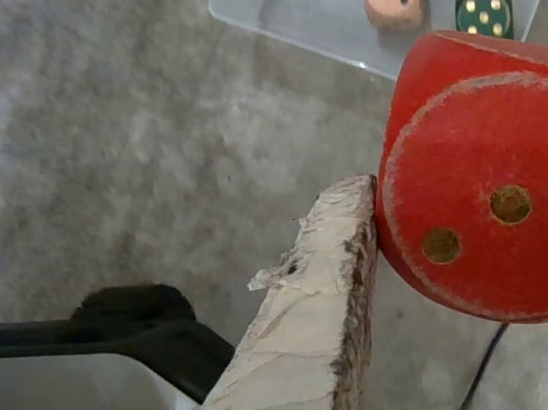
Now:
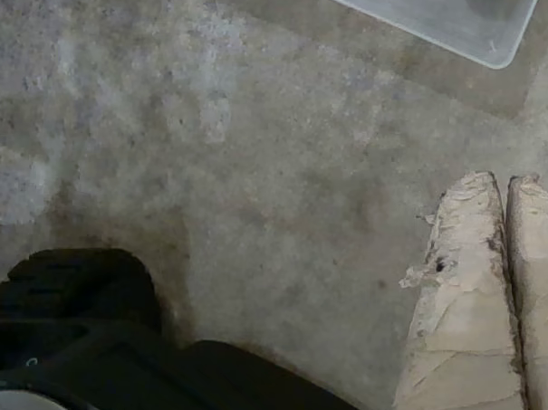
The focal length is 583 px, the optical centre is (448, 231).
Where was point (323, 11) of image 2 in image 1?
[348, 83]
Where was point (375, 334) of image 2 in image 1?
[394, 361]
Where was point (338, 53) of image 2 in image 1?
[360, 117]
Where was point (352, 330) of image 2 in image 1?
[373, 359]
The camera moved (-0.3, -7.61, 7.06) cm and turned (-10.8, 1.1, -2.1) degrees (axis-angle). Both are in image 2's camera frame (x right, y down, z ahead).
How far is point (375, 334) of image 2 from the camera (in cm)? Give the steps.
Match in image 1: (394, 361)
Lens distortion: small
With the camera's turn undone = (394, 361) rotated by (10.8, -1.1, 2.1) degrees = (381, 247)
Disparity in y = 247 − 334 = -87 px
Pixels from centre = 247 − 231 = 16 px
Depth = (focal length × move down − pixels from centre × move ahead) / disparity = (583 × (-7.61) − 16 × 7.06) / (-87) = (-4436.63 − 112.96) / (-87) = -4549.59 / (-87) = 52.3 cm
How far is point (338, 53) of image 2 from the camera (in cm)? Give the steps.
Match in image 1: (360, 117)
Lens distortion: small
With the camera's turn undone = (360, 117) rotated by (10.8, -1.1, 2.1) degrees = (350, -7)
Disparity in y = -7 − 53 = -60 px
Pixels from centre = -7 − 231 = -238 px
Depth = (focal length × move down − pixels from centre × move ahead) / disparity = (583 × (-7.61) − (-238) × 7.06) / (-60) = (-4436.63 − (-1680.28)) / (-60) = -2756.35 / (-60) = 45.9 cm
